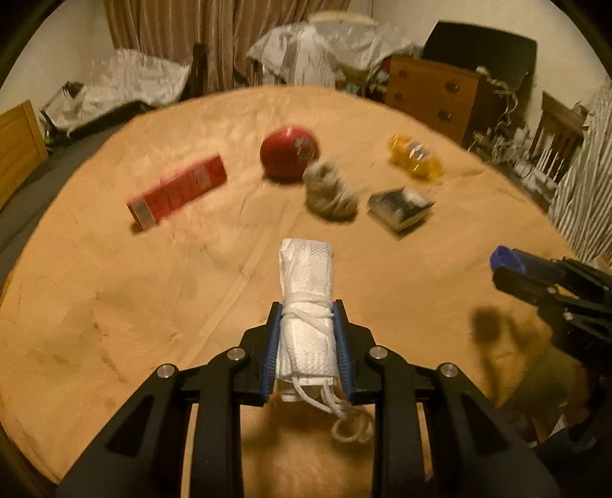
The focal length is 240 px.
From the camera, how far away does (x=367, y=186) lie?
293 millimetres

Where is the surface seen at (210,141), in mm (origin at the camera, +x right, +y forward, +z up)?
(-210, 433, 239)

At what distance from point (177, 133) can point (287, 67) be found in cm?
153.6

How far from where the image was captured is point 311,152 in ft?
0.879

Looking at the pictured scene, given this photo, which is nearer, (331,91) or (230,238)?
(230,238)

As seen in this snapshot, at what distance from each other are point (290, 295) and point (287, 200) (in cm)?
17.1

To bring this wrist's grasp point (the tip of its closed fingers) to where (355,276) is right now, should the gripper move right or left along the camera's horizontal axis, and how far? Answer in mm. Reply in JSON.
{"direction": "right", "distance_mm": 40}

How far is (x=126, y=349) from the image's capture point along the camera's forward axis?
0.133 metres

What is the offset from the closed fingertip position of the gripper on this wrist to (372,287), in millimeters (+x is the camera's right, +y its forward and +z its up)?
(54, 58, 5)

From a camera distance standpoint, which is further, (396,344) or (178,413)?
(396,344)

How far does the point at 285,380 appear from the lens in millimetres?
86

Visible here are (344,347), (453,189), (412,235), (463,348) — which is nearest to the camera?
(344,347)

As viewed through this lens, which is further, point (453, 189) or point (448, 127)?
point (448, 127)

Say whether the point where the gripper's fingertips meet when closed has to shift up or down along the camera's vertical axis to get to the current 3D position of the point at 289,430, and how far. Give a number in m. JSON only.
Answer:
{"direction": "down", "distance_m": 0.073}

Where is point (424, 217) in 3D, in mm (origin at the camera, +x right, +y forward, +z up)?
(139, 254, 42)

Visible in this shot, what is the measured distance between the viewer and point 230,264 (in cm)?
19.9

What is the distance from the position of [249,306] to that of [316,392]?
98 mm

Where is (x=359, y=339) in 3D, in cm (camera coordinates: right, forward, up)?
(2.0, 8.7, -3.4)

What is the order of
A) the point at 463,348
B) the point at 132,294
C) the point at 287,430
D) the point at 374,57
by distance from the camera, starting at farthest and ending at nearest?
the point at 374,57 → the point at 132,294 → the point at 463,348 → the point at 287,430

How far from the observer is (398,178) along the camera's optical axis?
31.4 centimetres

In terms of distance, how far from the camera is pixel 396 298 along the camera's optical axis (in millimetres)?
181

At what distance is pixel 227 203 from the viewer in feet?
0.832

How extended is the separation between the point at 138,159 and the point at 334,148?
17.02 inches

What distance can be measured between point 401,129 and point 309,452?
0.643m

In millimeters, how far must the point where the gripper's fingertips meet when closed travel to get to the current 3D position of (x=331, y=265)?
31

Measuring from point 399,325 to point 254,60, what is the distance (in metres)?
2.386

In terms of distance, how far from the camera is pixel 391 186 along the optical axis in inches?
11.66
